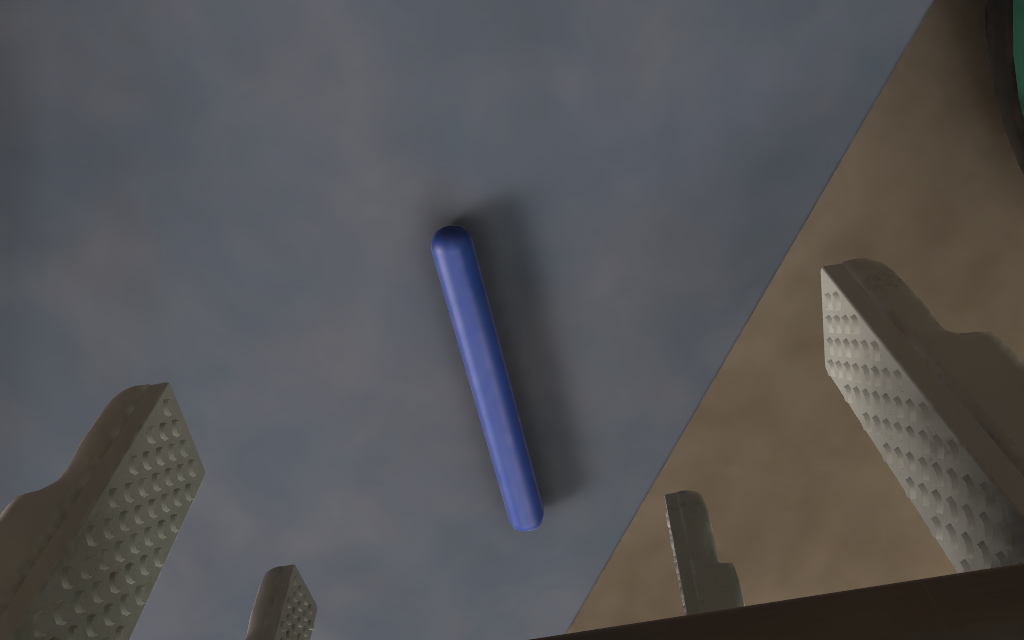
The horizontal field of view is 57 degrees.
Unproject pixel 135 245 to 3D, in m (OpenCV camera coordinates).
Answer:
(-0.128, -0.025, 0.324)

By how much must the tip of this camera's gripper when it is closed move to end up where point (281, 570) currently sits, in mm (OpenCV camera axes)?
(-66, 65, 117)

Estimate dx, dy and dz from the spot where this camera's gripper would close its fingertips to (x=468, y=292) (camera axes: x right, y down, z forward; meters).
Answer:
(-0.012, -0.019, 0.154)

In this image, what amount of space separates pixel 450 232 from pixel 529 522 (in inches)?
4.81

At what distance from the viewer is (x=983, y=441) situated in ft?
0.36

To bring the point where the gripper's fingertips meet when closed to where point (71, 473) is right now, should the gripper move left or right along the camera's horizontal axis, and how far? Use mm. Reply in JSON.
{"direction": "left", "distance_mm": 63}

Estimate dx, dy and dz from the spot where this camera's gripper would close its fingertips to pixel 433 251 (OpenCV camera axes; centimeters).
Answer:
(-2.4, -3.2, 14.9)

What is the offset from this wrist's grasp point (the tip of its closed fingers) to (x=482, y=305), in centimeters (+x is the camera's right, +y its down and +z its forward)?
(-0.8, -1.4, 15.8)

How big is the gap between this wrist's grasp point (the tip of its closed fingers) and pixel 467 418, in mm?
197

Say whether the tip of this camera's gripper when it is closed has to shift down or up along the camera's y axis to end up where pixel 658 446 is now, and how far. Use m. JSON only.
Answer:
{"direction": "down", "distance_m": 0.039}

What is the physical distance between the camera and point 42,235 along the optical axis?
0.32 m

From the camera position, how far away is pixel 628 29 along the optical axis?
0.953ft

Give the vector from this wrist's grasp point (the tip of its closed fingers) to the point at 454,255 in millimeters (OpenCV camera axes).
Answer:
(-16, -30, 147)

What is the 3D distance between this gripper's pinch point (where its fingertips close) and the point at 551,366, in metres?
0.18

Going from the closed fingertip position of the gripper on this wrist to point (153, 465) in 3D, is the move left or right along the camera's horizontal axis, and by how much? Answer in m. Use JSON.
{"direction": "left", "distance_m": 0.054}

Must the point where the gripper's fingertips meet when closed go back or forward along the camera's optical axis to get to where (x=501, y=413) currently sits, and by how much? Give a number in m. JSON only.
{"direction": "forward", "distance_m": 0.177}

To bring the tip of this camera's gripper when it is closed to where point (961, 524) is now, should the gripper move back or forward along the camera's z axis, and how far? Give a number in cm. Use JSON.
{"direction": "back", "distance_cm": 5.1}

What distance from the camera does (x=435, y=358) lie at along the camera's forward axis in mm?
346
